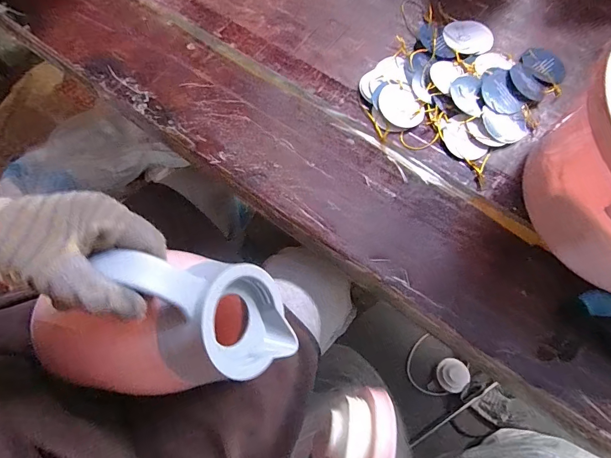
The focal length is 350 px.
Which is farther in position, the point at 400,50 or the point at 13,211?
the point at 400,50

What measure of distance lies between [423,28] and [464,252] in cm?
28.1

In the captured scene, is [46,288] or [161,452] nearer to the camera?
[46,288]

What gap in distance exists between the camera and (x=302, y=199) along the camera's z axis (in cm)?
36.3

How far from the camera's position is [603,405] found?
293mm

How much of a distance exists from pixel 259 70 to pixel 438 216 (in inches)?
10.43

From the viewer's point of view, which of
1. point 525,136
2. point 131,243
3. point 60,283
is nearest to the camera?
point 60,283

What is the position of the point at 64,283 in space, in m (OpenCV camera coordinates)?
(-0.139, 0.031, 0.204)

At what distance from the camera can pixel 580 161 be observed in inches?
11.11

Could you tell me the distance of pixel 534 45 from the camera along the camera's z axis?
426 mm

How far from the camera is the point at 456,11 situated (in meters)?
0.446

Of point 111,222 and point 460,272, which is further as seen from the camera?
point 460,272

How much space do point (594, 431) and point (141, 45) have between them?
60.8 centimetres

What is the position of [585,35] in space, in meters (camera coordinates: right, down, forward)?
(0.333, -0.230, 0.421)

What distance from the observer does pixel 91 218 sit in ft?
0.722

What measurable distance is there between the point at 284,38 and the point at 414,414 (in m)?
0.918

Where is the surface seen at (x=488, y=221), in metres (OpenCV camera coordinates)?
(0.183, -0.007, 0.352)

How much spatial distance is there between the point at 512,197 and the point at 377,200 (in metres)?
0.135

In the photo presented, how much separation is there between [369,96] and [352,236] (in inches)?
6.44

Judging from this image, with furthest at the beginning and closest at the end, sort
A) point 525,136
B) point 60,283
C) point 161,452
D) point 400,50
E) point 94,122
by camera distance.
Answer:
point 94,122, point 400,50, point 525,136, point 161,452, point 60,283

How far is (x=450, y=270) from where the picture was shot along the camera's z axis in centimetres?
33.5

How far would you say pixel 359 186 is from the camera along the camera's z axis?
36.6 cm

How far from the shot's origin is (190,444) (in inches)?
13.31
